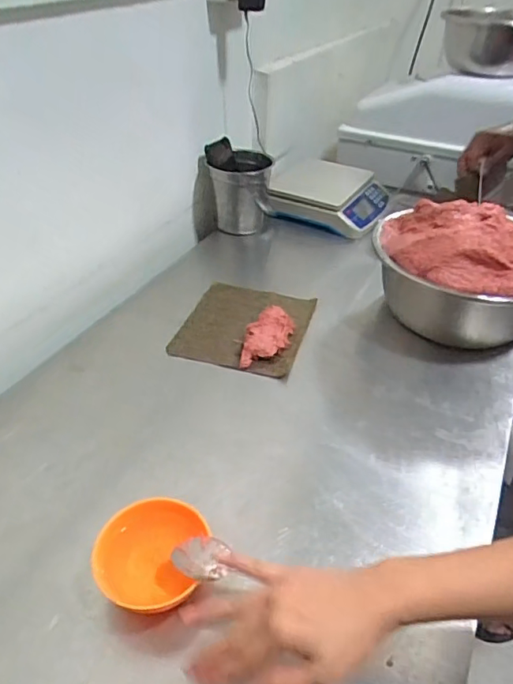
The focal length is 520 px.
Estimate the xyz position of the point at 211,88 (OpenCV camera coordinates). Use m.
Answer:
(-0.086, -0.487, 0.995)

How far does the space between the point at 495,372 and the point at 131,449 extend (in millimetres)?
514

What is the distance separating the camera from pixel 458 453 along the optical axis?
61.6 cm

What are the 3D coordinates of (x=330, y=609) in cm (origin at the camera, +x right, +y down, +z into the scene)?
(5.2, 18.7, 36.2)

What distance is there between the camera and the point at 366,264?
3.057 feet

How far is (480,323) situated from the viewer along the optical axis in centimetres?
72.2

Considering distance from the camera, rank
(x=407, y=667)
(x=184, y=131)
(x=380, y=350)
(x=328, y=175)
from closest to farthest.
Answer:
(x=407, y=667) → (x=380, y=350) → (x=184, y=131) → (x=328, y=175)

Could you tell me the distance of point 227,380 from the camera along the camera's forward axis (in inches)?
28.16

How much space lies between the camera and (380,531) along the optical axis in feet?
1.75

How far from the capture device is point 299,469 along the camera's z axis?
60.3 cm

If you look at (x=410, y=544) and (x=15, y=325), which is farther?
(x=15, y=325)

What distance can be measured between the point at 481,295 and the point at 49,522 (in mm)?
582

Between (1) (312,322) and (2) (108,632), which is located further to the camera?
(1) (312,322)

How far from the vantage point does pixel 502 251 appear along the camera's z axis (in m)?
0.69

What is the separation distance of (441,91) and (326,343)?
2.494 feet

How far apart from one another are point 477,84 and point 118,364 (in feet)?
3.37

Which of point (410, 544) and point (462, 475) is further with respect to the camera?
point (462, 475)

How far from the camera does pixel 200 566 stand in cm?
45.1

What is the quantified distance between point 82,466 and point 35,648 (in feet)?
0.66

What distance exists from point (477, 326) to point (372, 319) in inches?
6.39

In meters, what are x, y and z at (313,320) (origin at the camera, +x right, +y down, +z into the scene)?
(0.089, -0.034, 0.802)

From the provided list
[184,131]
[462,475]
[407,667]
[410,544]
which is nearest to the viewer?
[407,667]

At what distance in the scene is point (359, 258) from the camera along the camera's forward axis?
3.112 feet
